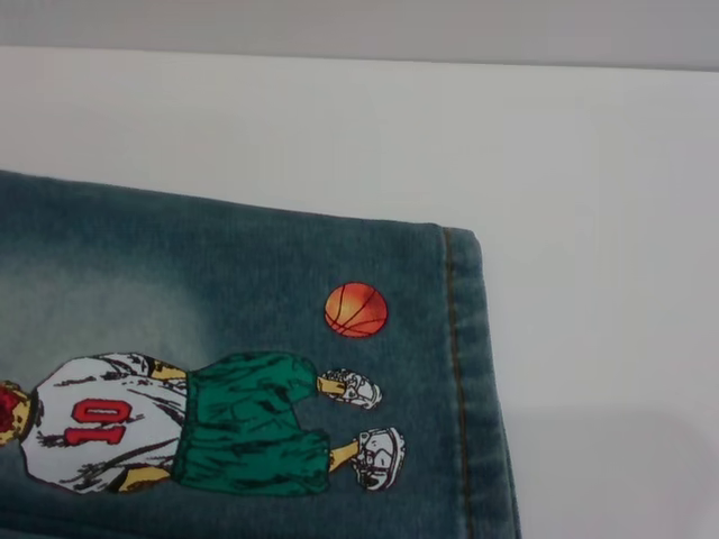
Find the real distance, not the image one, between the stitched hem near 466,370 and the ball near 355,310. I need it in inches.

2.1 in or so.

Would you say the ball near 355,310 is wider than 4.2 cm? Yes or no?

no

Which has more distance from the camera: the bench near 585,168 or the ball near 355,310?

The bench is the farther one.

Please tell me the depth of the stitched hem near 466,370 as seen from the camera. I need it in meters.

I'd say 0.276 m.

